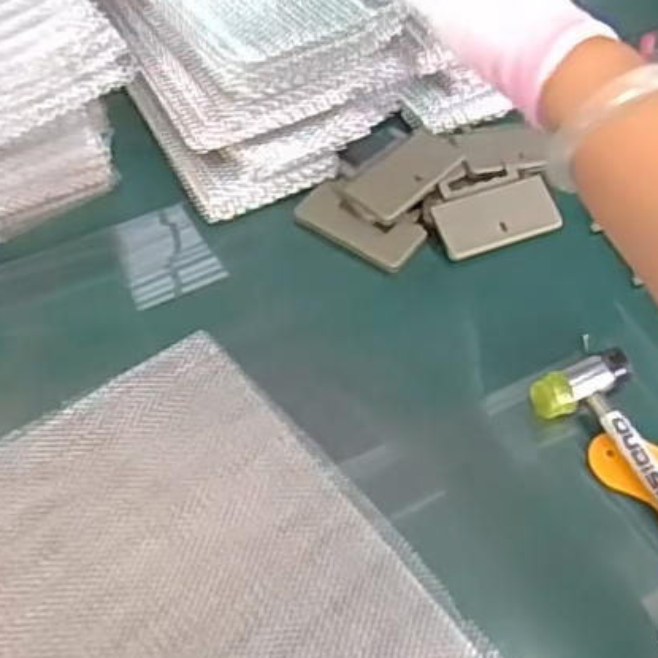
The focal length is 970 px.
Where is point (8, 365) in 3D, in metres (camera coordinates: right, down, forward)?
(-0.248, 0.028, 0.753)

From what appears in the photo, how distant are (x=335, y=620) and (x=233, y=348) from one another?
35.4cm

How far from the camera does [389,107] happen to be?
0.729 meters

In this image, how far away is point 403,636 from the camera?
1.630ft

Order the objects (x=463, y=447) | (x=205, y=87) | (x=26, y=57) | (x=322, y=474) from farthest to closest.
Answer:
(x=463, y=447), (x=205, y=87), (x=322, y=474), (x=26, y=57)

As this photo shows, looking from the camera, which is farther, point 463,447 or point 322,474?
point 463,447

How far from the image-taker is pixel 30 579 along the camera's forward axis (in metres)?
0.519

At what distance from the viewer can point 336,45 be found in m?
0.613

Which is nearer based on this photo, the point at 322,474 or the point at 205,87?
the point at 322,474

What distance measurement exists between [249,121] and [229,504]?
24.5cm

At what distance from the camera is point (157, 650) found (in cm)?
50.1

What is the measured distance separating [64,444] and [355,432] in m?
0.301

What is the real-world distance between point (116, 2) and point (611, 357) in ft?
1.375

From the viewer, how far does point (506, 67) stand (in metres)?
0.457

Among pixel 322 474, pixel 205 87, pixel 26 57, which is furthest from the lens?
pixel 205 87

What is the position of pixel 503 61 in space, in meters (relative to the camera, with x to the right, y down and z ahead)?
(0.083, -0.127, 0.457)

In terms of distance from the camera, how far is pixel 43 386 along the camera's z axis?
77.1cm

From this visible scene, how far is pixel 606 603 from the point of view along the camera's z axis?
2.234 feet

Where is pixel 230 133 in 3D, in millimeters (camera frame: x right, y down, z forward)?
(-63, -126, 624)

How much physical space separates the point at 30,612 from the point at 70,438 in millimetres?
101

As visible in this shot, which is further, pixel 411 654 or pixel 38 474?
pixel 38 474

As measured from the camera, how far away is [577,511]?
0.702m

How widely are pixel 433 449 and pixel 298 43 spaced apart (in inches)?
13.21
